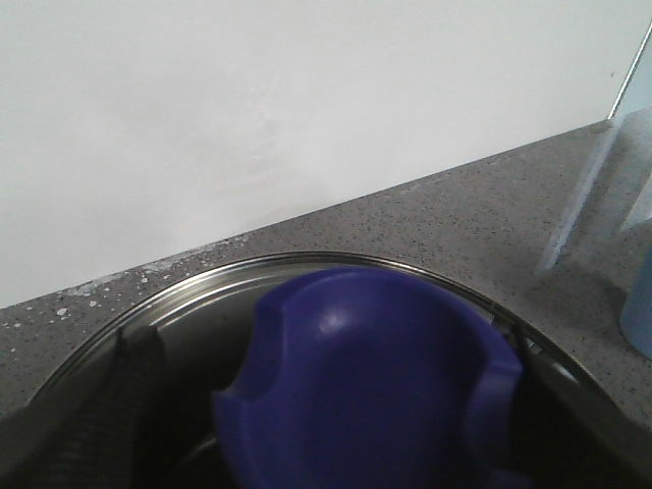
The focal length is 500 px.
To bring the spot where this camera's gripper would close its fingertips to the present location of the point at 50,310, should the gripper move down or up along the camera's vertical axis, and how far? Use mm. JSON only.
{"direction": "down", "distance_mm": 23}

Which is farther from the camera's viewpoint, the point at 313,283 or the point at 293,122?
the point at 293,122

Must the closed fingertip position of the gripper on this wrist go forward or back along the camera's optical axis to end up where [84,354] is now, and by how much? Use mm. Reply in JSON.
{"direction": "forward", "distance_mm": 39}

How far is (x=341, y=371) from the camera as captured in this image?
0.341 feet

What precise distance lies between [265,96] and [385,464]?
0.921ft

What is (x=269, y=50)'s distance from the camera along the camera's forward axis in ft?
1.050

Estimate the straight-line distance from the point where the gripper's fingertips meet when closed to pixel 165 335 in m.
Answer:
0.083

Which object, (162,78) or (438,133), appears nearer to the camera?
(162,78)

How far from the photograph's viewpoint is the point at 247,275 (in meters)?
0.198

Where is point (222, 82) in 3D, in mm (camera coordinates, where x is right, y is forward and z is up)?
(-65, 314, 89)

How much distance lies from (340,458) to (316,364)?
0.060ft

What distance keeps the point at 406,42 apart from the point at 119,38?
0.207 metres

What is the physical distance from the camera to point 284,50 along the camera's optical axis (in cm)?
32.6

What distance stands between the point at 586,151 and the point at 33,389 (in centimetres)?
57.4

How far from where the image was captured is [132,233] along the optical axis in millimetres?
342

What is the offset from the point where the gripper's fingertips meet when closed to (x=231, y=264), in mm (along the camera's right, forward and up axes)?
(-37, 81, 17)

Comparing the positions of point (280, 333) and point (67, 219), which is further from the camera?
point (67, 219)

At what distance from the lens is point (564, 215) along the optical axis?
48.2cm

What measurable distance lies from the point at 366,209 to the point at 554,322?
0.584ft

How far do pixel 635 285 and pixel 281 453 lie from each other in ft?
1.174

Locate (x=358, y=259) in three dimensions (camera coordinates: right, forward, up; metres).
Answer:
(0.013, 0.213, -0.015)

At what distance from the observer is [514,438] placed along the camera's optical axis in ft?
0.331

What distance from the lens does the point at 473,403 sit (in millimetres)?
97

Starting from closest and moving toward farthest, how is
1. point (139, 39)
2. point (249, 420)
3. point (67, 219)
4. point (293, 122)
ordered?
point (249, 420)
point (139, 39)
point (67, 219)
point (293, 122)

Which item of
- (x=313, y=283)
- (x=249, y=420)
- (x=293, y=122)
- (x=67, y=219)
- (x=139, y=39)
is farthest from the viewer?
(x=293, y=122)

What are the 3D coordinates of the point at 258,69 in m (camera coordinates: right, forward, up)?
(-0.044, 0.323, 0.099)

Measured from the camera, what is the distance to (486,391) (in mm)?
98
